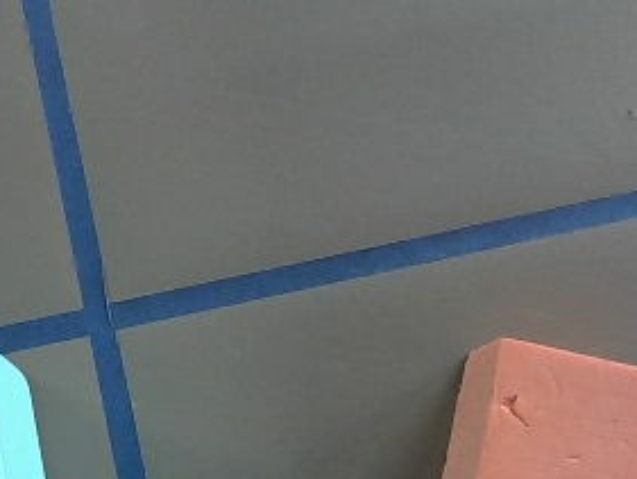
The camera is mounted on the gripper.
Query: I'm checking: the point at (x=463, y=471) further than 170 mm from the camera?
Result: yes
Query: How far off is the point at (x=150, y=53) from whoever took this picture? Answer in mm. A rough figure will do. Just the number.
Result: 394
Query: Roughly how far is the point at (x=397, y=46) from the point at (x=180, y=443) in the actual scene? Answer in mm. A rough figure will do. Just the number.
Result: 167
Query: How far away does the point at (x=472, y=98) sit from the point where this was shot? Answer in mm. A rough figure will do. Just the number.
Result: 399
Query: Camera distance of the point at (x=397, y=46)? Answer in mm. A rough figure will do. Just the number.
Result: 401
Query: Distance between the point at (x=472, y=98) and the point at (x=82, y=350) please
Answer in mm. A rough figure will do. Just the number.
Result: 170
Query: Compute the depth of the point at (x=82, y=350) in camera coordinates. Answer in mm. A rough figure will do. Just the number.
Result: 373
